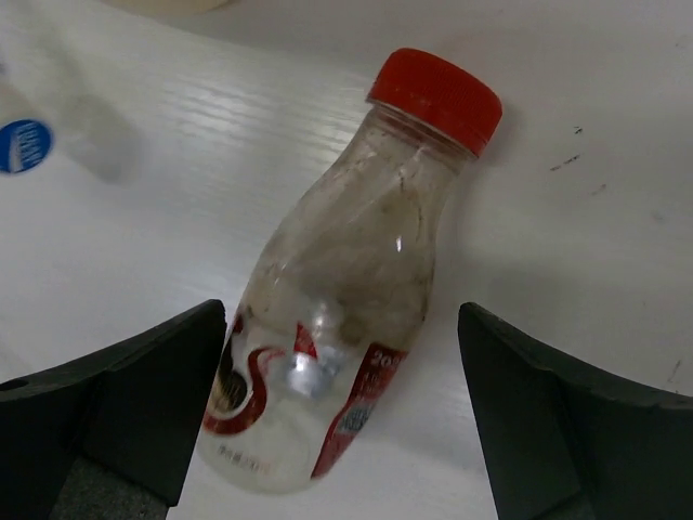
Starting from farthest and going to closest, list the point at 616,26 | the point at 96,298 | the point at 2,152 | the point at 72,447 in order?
the point at 96,298 → the point at 2,152 → the point at 616,26 → the point at 72,447

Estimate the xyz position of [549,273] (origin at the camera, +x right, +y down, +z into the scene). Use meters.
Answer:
(0.069, 0.006, 0.152)

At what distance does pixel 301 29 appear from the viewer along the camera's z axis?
156 mm

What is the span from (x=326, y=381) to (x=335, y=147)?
86 millimetres

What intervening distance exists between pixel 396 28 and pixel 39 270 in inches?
8.04

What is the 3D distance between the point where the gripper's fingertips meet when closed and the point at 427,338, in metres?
0.041

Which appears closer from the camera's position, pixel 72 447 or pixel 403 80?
pixel 72 447

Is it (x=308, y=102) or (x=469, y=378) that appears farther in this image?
(x=308, y=102)

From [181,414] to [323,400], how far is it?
0.045 metres

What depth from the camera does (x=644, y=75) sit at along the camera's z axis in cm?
13.3

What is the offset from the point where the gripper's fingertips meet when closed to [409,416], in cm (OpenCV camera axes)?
(2.8, 4.8, 2.8)

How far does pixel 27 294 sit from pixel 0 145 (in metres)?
0.095

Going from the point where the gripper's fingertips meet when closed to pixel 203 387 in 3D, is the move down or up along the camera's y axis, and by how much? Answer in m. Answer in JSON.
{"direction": "down", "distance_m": 0.021}

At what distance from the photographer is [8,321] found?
22.4cm

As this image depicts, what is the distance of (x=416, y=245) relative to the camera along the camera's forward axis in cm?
13.4

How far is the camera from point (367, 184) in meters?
0.128

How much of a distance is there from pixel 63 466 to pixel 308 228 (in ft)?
0.267

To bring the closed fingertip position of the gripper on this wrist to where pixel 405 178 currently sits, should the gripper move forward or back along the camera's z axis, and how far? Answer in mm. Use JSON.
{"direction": "back", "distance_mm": 22}

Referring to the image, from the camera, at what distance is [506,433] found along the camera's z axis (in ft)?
0.331

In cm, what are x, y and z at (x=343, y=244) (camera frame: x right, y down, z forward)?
(-0.4, -0.4, 13.0)

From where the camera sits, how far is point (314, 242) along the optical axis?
129 mm

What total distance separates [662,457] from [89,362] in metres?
0.103

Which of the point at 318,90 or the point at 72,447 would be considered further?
the point at 318,90

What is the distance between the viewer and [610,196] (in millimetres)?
142

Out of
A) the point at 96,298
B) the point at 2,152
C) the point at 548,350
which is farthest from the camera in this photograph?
the point at 96,298

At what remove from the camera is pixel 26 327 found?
0.727 ft

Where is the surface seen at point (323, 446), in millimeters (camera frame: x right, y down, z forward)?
(-11, 65, 145)
